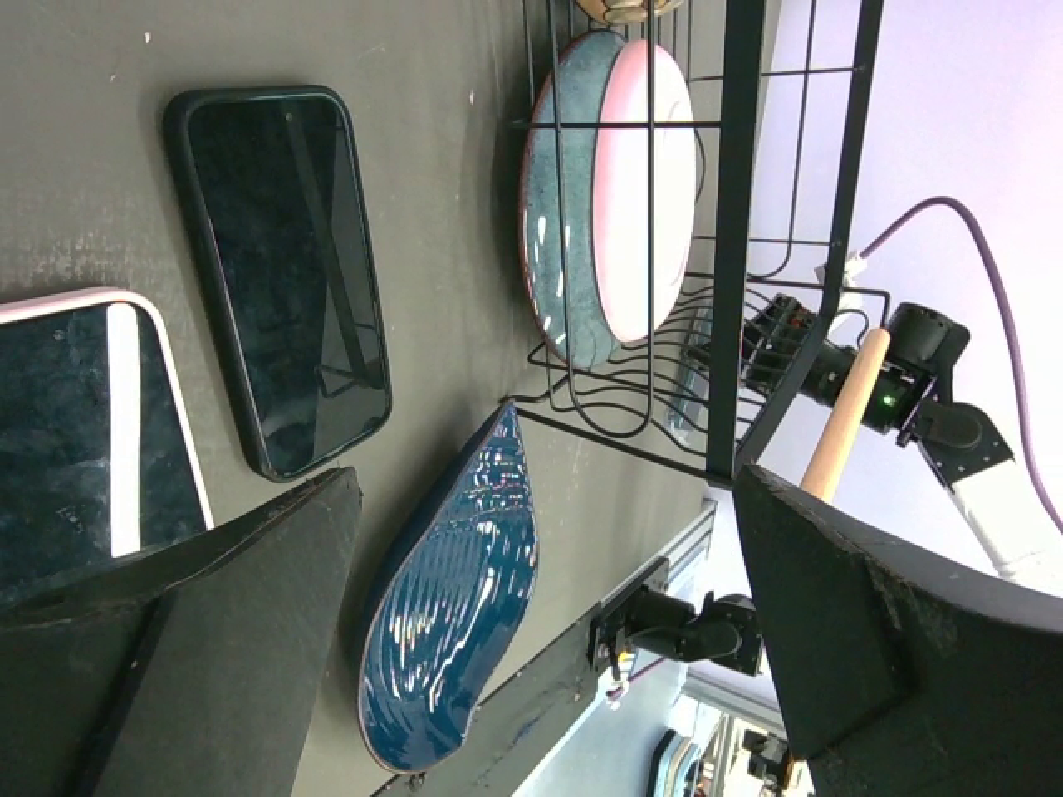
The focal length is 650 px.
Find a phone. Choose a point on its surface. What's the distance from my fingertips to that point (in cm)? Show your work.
Where the fingertips would meet: pixel (544, 483), depth ≈ 14.9 cm
Phone: pixel (263, 165), depth ≈ 23.2 cm
Ahead = object depth − fingertip depth = 23.2 − 14.9 = 8.3 cm
Right of the fingertips ≈ -10.1 cm
Down from the fingertips ≈ -10.4 cm
Straight-line distance = √(ahead² + right² + down²) = √(8.3² + (-10.1)² + (-10.4)²) = 16.7 cm
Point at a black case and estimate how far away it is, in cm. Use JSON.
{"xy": [183, 107], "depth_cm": 20.6}
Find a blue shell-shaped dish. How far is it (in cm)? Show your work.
Position in the image: (455, 581)
Edges: (373, 756), (523, 445)
Size in the image = √((523 − 373)² + (756 − 445)²) = 345 px
Actual size ≈ 18.2 cm
Distance = focal length × actual size ÷ size in the image = 650 × 18.2 ÷ 345 = 34.3 cm
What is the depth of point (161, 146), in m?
0.213
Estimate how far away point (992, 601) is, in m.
0.071
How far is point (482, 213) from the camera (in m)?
0.365
